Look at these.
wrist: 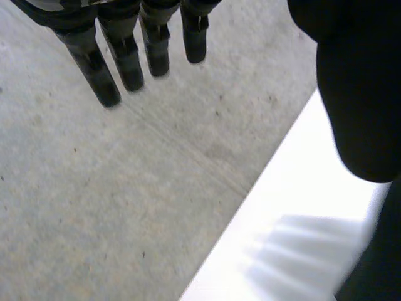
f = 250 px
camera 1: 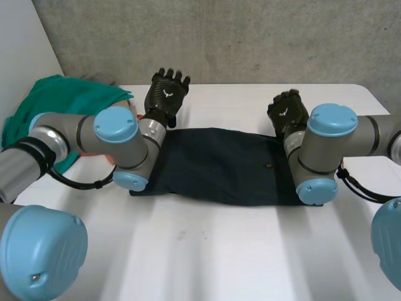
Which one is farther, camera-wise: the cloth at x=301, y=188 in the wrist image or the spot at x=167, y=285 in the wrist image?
The spot at x=167, y=285 in the wrist image.
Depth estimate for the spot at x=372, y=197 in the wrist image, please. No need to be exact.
206 mm.
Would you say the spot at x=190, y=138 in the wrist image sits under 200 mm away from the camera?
Nope.
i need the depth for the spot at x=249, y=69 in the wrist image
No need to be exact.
565 mm.
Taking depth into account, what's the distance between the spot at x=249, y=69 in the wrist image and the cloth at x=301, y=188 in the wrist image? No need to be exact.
340 mm.
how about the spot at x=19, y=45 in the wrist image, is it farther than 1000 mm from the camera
Nope.
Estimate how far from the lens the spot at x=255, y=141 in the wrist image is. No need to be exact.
535 mm.
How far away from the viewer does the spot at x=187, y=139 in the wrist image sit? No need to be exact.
502 mm.
